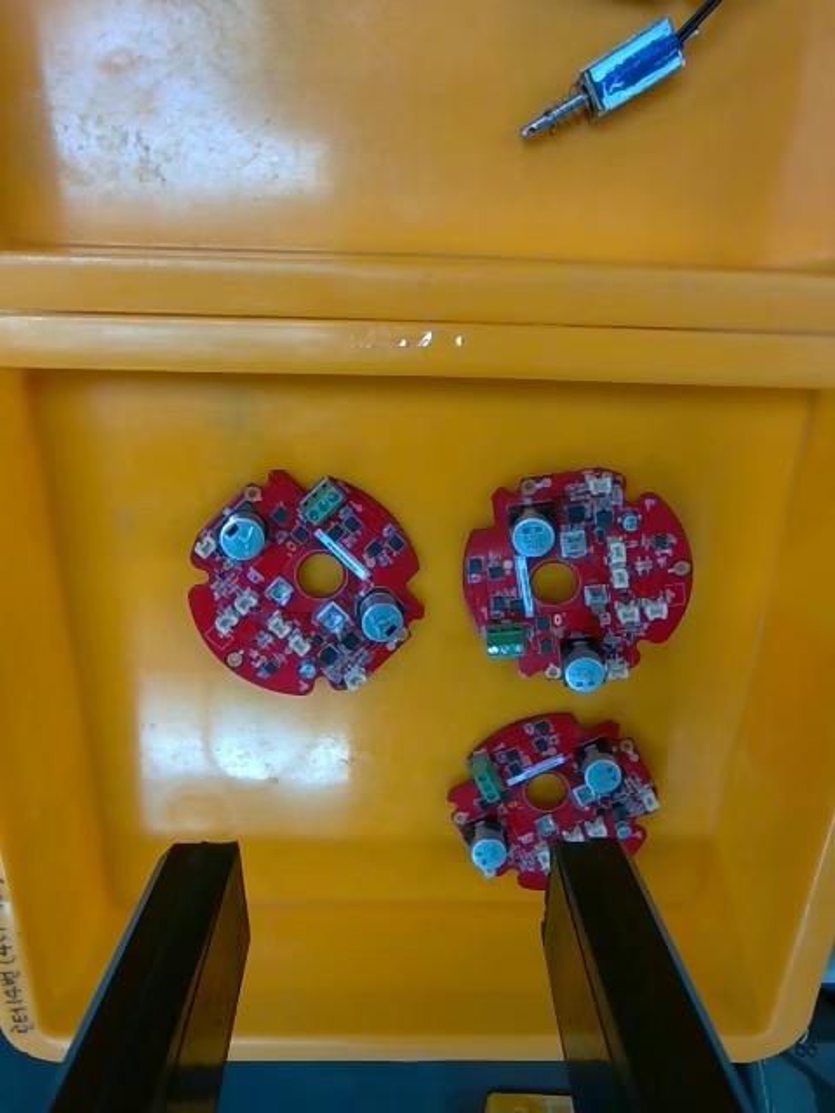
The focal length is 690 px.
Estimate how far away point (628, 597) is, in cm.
27.4
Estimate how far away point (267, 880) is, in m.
0.342
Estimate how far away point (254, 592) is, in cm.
27.4
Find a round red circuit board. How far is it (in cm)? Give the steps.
Location: (630, 574)
Endpoints: (489, 527), (672, 631)
Size in the image = √((672 - 489)² + (631 - 527)²) = 210 px
True size ≈ 8.6 cm
Depth = focal length · true size / size in the image = 690 · 8.6 / 210 = 28.3 cm
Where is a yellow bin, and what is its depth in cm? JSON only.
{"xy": [148, 179], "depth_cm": 23.4}
